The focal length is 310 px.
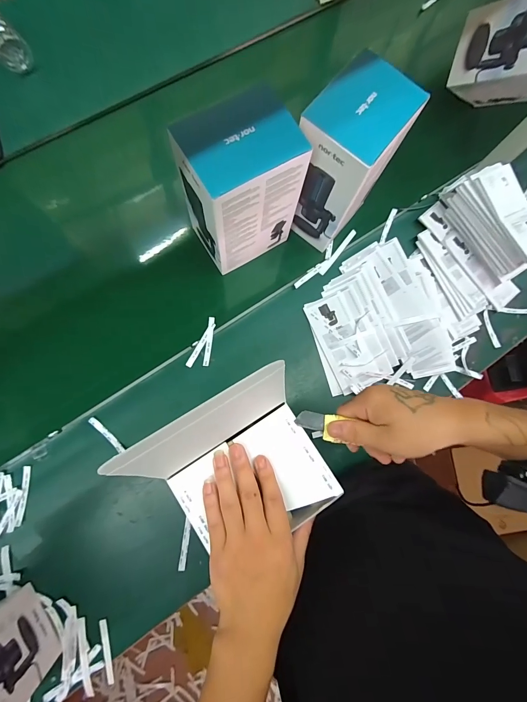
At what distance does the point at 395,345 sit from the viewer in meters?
0.569

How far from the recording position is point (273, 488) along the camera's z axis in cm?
32.0

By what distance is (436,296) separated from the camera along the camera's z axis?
60.9 cm

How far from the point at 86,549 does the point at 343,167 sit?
2.292ft

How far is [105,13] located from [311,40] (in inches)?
18.78

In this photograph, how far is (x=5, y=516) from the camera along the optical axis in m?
0.504

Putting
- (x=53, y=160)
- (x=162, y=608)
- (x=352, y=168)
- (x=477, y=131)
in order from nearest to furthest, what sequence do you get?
(x=352, y=168) → (x=162, y=608) → (x=477, y=131) → (x=53, y=160)

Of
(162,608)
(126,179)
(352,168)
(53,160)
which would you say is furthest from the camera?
(126,179)

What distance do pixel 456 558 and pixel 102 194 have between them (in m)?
1.584

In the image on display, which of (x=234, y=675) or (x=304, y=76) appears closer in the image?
(x=234, y=675)

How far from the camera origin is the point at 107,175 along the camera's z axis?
4.154 ft

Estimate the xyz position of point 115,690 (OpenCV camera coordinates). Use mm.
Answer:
(-524, 1203, 1115)

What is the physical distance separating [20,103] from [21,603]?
97.4cm

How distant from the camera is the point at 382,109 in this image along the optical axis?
41.2 cm

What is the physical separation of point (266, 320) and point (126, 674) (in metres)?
1.407

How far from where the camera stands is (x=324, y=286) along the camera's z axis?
606 mm

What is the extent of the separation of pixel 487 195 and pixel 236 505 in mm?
668

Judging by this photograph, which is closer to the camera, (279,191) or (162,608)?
(279,191)

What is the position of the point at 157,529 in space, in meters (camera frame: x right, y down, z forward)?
(-0.182, 0.309, 0.542)

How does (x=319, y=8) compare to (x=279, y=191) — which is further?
(x=319, y=8)

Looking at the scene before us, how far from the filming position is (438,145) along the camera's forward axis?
0.792m

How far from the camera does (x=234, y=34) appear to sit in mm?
703

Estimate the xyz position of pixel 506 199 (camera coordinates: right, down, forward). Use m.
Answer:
(0.443, -0.276, 0.574)
